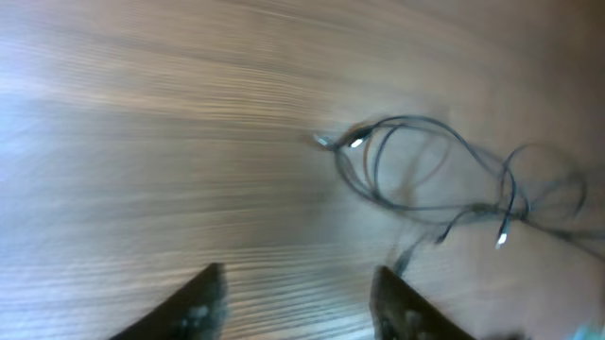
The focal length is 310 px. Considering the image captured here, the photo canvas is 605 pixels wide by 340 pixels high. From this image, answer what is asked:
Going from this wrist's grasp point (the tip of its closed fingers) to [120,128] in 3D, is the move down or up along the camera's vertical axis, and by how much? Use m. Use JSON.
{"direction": "up", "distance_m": 0.067}

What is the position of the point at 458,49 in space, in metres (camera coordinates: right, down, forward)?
(0.208, -0.162, 0.406)

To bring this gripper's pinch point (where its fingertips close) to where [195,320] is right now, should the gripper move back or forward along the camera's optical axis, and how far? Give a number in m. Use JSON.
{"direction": "back", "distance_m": 0.026}

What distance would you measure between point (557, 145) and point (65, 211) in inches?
28.53

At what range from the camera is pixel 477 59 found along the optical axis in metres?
0.425

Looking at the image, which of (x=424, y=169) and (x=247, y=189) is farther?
(x=424, y=169)

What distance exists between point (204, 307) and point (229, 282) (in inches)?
9.38

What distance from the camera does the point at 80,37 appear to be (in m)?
0.222

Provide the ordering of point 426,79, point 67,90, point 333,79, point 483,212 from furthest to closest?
1. point 483,212
2. point 426,79
3. point 333,79
4. point 67,90

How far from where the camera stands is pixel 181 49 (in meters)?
0.253

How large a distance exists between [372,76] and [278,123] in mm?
127

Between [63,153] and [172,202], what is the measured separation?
0.281 feet

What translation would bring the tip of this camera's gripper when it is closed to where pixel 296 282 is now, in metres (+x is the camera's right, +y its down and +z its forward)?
(-0.007, 0.087, 0.236)

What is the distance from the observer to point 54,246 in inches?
8.98

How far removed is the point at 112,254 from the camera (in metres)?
0.247

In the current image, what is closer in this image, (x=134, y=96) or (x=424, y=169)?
(x=134, y=96)

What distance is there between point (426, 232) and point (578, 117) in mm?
430

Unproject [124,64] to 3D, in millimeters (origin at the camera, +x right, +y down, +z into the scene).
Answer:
(-139, -82, 236)

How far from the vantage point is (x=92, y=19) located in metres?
0.223

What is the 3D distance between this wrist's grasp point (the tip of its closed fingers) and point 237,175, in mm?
204

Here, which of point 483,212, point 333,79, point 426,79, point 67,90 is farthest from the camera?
point 483,212

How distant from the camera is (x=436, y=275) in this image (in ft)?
1.439

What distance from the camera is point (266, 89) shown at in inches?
11.44

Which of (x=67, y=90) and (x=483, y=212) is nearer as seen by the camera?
(x=67, y=90)

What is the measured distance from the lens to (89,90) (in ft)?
0.746

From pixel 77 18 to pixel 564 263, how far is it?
86.3 centimetres

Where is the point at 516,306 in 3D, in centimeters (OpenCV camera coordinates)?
(39.1, 24.9, 55.5)
